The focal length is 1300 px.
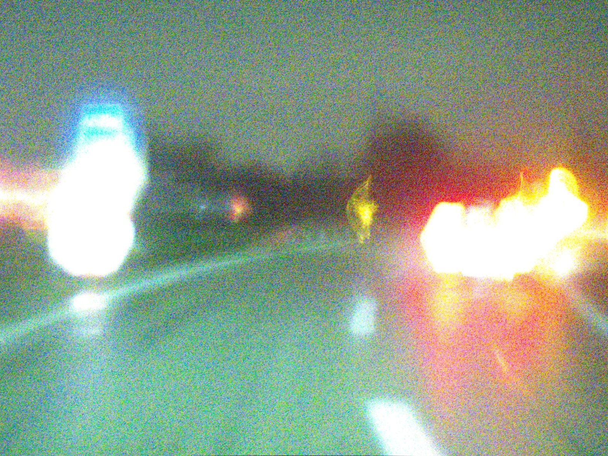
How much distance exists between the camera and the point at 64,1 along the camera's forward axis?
2774 cm

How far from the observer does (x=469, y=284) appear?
80.4 feet

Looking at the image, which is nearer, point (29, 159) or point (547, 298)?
point (547, 298)

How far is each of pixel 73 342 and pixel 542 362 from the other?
13.3 metres

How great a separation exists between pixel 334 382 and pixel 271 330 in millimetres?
4801

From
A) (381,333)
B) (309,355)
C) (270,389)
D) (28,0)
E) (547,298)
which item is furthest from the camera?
(28,0)

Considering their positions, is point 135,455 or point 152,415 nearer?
point 135,455

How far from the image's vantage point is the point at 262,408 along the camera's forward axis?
32.6 feet

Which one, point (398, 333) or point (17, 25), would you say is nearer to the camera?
point (398, 333)

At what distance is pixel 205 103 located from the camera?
28.2m

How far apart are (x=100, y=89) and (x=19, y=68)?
339 centimetres

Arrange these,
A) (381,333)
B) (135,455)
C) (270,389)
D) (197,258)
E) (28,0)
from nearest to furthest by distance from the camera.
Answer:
1. (135,455)
2. (270,389)
3. (381,333)
4. (197,258)
5. (28,0)

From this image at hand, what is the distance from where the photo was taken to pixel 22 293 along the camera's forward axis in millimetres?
20818

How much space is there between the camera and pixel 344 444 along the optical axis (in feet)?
28.6

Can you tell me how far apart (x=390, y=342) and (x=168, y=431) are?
6612mm

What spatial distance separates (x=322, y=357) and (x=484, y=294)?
447 inches

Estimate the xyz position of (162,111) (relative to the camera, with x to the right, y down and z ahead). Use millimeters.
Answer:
(-3082, -2498, 28203)

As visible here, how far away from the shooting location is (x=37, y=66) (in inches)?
1088

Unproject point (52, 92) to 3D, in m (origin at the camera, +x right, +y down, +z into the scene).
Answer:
(-4.85, -2.60, 25.04)

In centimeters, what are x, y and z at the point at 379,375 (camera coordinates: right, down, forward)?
(73, 140, 1247)

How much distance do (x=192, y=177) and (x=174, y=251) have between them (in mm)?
1487

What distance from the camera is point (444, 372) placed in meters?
12.6

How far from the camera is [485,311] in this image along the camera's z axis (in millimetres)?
19897
